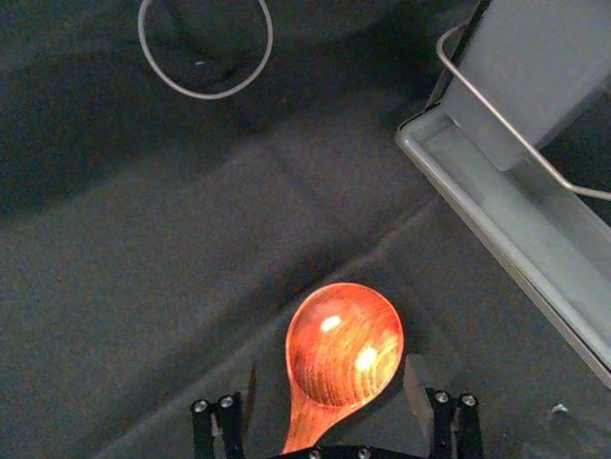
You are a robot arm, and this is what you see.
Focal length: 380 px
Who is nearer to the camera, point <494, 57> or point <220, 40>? Point <494, 57> is nearer.
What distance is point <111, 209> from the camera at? Depth: 24.8 cm.
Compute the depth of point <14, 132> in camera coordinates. Around 26.5 cm.
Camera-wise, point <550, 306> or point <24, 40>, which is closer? Point <550, 306>, I think.
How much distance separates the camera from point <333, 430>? Estimated at 21.3 cm.
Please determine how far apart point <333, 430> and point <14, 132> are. approx 29.4 cm
